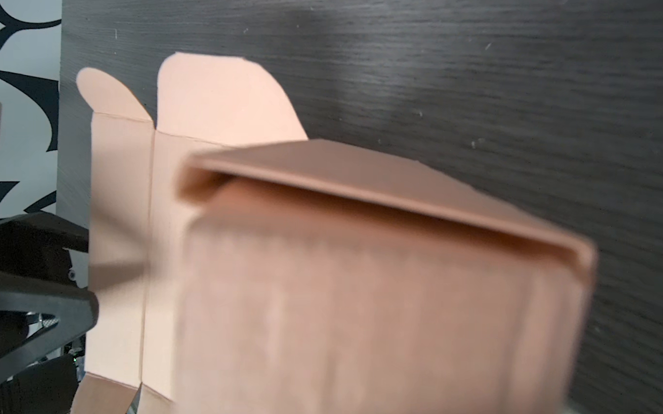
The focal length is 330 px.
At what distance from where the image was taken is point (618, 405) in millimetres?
92

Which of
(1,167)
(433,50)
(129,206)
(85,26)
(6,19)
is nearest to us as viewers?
(433,50)

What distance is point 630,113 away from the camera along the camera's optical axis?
0.275 ft

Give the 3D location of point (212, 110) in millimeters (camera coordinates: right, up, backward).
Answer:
(-57, 44, -161)

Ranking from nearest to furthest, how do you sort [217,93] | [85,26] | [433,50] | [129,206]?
[433,50]
[217,93]
[129,206]
[85,26]

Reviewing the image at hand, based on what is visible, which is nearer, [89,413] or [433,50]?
[433,50]

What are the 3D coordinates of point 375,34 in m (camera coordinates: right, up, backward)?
(0.019, 0.070, -0.137)

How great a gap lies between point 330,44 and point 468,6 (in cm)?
6.7

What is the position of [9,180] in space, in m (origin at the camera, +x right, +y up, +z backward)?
(-0.531, 0.044, -0.577)

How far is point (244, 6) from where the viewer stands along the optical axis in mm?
196

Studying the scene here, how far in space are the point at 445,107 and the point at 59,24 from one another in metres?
0.694

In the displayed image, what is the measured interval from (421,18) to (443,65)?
0.069 ft

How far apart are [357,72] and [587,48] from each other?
8.6 centimetres

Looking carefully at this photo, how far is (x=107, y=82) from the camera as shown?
0.164m

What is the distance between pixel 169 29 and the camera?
0.867 ft

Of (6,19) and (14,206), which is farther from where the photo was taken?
(14,206)

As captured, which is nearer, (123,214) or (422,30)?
(422,30)

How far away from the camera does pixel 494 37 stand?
0.105 metres

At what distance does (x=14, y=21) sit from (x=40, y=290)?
583mm

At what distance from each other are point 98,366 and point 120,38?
0.972 feet

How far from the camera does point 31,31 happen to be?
1.738ft

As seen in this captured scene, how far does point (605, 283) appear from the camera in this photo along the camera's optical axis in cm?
9.2

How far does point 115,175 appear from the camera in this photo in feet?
0.604
